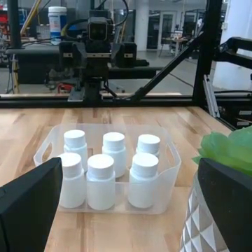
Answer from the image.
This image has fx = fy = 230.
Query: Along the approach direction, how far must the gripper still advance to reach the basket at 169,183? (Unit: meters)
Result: That'd be 0.193 m.
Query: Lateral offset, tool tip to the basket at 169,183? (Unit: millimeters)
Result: My estimate is 75 mm to the right.
